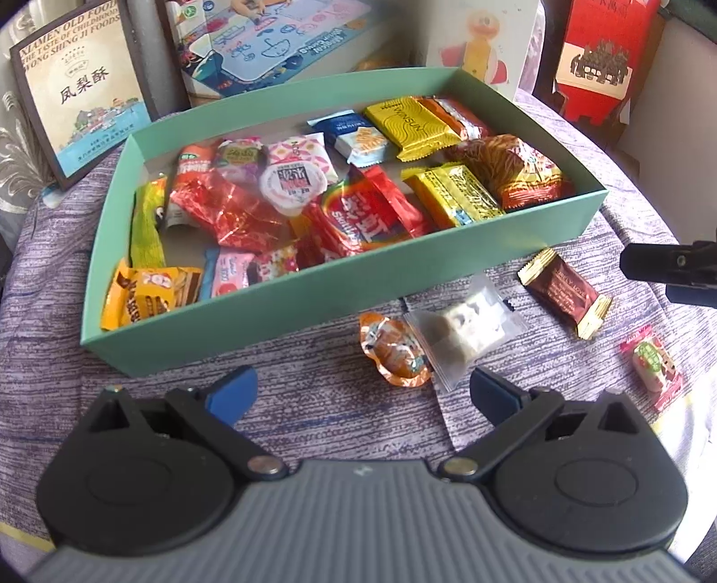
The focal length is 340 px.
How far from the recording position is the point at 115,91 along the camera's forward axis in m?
0.282

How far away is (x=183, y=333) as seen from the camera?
6.27 inches

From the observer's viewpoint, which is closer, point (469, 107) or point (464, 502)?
point (464, 502)

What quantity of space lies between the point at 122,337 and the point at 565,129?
573 millimetres

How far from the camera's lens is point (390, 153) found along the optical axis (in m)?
0.289

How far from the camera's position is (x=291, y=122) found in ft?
1.027

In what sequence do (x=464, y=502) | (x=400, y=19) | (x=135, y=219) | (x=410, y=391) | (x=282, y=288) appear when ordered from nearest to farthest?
1. (x=464, y=502)
2. (x=282, y=288)
3. (x=410, y=391)
4. (x=135, y=219)
5. (x=400, y=19)

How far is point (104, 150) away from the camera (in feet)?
1.024

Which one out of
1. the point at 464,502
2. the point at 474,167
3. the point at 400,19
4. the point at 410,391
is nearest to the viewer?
the point at 464,502

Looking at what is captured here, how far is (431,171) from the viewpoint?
25.2 cm

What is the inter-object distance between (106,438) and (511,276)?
24.8 cm

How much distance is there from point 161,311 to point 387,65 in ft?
1.378

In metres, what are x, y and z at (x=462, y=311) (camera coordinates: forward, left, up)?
(0.184, -0.058, -0.014)

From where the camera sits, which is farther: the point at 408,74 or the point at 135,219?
the point at 408,74

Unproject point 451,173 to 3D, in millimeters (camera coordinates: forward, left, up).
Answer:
(252, -73, 92)

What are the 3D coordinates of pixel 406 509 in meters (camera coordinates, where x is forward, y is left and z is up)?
(0.048, -0.008, -0.038)

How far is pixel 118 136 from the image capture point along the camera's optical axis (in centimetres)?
31.9

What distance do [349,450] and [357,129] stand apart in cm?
27.3

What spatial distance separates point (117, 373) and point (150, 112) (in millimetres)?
353

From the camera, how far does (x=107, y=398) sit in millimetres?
73

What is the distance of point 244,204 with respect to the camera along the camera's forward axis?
0.229 metres

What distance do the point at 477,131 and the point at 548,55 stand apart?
25.18 inches

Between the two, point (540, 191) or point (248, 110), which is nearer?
point (540, 191)
